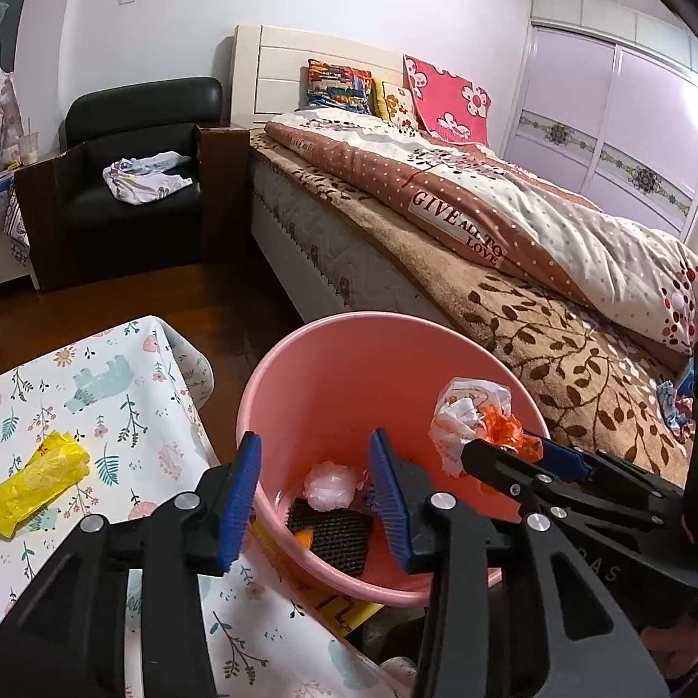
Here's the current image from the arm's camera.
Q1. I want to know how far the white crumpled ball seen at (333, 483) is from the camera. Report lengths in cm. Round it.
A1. 34

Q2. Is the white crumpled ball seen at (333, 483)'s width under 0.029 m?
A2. no

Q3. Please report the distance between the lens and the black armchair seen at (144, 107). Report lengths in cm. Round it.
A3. 106

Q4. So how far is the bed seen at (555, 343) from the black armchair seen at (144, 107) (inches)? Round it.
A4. 68

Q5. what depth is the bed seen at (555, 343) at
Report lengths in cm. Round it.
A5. 32

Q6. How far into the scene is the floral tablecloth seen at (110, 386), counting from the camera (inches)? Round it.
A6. 9

